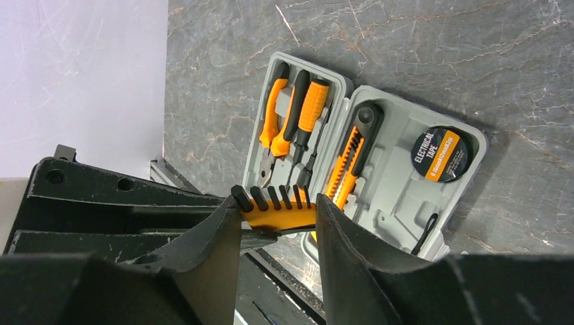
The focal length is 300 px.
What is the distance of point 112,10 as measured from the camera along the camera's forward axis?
60.7cm

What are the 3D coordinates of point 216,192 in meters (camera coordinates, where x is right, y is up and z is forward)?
(-0.126, -0.054, 0.541)

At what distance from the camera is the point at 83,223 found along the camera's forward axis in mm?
158

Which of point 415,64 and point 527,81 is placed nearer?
point 527,81

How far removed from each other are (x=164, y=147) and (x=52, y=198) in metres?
0.581

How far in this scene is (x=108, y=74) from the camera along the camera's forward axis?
2.108ft

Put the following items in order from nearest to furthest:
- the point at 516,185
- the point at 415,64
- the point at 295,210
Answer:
the point at 295,210 → the point at 516,185 → the point at 415,64

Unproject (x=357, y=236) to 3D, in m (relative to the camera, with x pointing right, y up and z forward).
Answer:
(0.021, -0.022, 0.091)

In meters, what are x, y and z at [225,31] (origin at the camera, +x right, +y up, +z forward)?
(-0.096, 0.202, 0.469)

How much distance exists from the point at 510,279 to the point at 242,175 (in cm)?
45.2

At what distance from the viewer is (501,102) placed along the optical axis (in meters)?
0.221

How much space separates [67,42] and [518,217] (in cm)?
74.3

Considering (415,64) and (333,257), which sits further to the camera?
(415,64)

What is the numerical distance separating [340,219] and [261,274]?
39.1 centimetres

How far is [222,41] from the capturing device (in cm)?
47.6

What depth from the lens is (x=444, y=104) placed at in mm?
249

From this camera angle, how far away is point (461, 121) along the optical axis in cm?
22.8

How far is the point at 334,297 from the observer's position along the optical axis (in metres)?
0.089

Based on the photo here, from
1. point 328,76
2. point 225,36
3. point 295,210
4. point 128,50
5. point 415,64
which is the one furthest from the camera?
point 128,50

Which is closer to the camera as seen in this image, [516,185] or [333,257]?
[333,257]

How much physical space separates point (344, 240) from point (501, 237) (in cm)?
20.6

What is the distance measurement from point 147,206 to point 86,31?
60.9cm

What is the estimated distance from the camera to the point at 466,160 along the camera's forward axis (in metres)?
0.225
